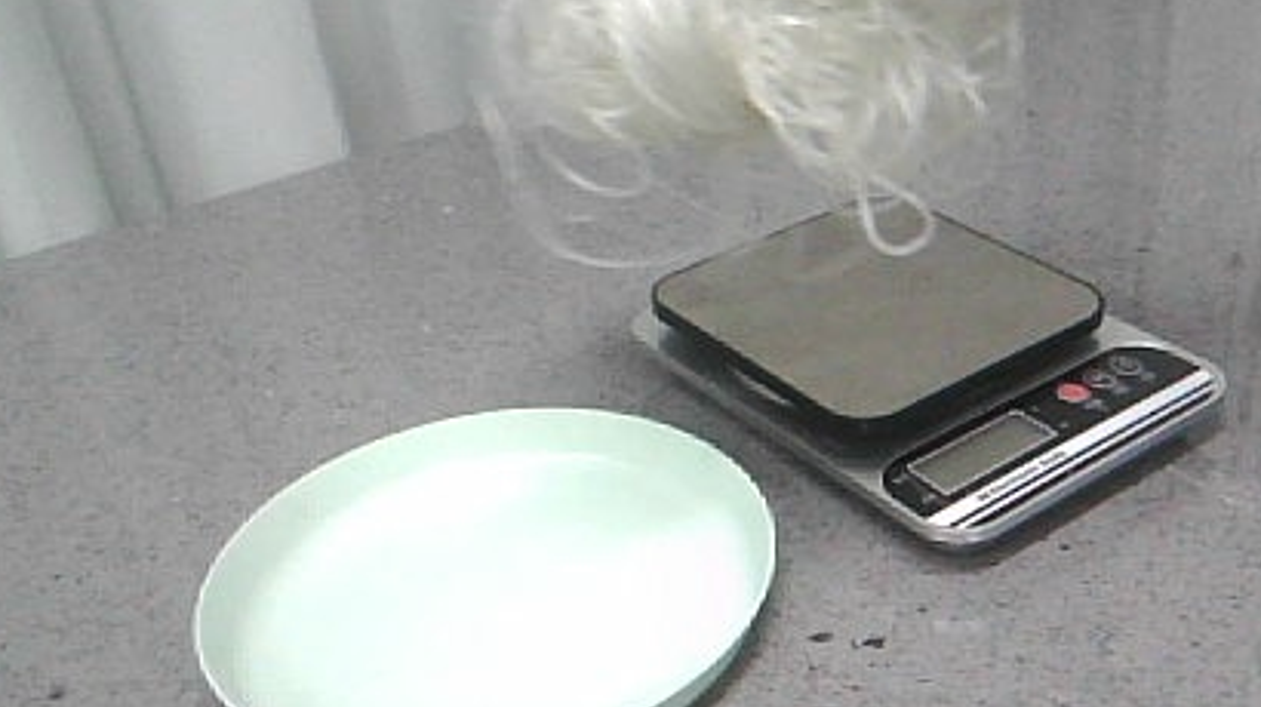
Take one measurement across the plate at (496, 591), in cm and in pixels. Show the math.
Actual span ≈ 17.9 cm
Edges: (200, 663), (773, 536)
Apparent span = √((773 − 200)² + (663 − 536)²) = 587 px
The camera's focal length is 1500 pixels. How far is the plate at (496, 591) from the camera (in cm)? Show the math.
Depth = focal length × actual span / apparent span = 1500 × 17.9 / 587 = 45.7 cm
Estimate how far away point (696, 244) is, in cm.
71.5
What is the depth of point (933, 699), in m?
0.459
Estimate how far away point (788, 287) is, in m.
0.599
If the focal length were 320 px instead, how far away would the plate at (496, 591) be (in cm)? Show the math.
Depth = focal length × actual span / apparent span = 320 × 17.9 / 587 = 9.8 cm
